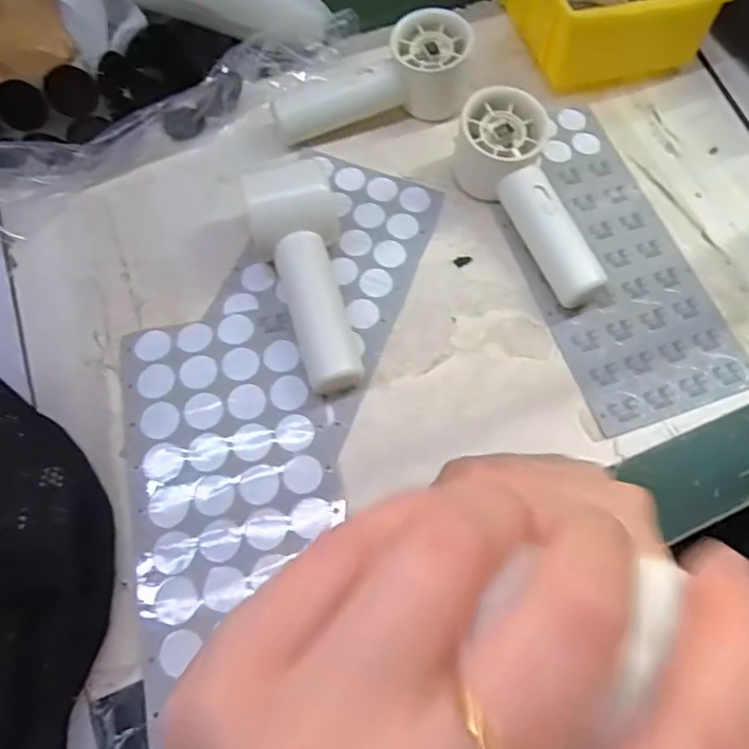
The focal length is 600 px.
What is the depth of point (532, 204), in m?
0.366
